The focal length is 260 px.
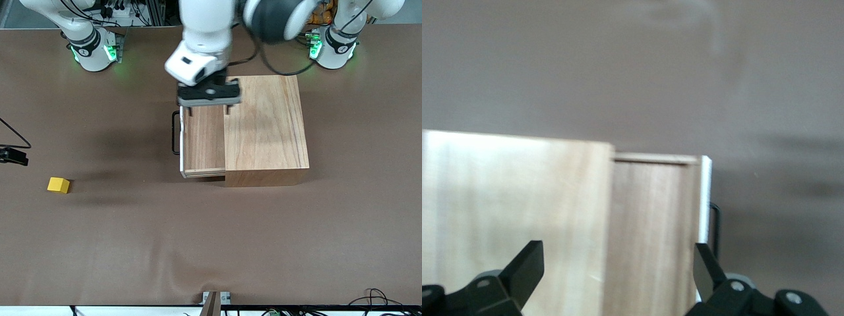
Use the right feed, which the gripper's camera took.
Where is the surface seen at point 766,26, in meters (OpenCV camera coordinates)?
(0.300, -0.305, 0.574)

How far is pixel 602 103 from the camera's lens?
561mm

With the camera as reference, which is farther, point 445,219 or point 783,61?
point 783,61

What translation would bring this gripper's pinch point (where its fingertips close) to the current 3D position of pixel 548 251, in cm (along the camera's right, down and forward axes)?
(-10.7, 6.1, 18.1)

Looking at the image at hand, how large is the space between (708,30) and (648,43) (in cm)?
14.1

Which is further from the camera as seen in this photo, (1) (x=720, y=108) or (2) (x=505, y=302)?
(1) (x=720, y=108)

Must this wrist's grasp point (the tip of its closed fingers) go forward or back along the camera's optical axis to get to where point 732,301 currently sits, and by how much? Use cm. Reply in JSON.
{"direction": "back", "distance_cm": 6.9}

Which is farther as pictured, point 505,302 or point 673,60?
point 673,60

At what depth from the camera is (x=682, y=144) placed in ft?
1.848

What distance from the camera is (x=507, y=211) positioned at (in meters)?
0.344

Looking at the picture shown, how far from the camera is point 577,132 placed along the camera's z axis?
1.831 ft

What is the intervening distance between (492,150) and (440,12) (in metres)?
0.443

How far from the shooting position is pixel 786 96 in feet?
1.873

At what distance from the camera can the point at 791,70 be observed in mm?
573

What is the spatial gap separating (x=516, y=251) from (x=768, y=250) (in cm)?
51.0

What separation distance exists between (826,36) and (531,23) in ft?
2.183

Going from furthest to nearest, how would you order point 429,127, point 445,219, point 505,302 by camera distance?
point 429,127 → point 445,219 → point 505,302

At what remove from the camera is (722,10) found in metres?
0.573

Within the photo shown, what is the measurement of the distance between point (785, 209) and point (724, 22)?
44.2 centimetres

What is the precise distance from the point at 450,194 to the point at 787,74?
0.680m

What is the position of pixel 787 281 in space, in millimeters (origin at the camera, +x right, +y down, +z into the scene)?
(336, 267, 559)

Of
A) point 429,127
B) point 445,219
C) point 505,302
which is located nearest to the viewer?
point 505,302

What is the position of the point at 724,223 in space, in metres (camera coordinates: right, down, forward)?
(0.198, 0.138, 0.560)

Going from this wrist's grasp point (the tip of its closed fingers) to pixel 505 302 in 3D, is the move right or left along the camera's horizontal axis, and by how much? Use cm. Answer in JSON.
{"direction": "left", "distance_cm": 3.5}

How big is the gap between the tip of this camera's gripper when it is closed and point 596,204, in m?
0.188

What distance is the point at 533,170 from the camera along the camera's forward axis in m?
0.346

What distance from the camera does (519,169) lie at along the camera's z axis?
1.134ft
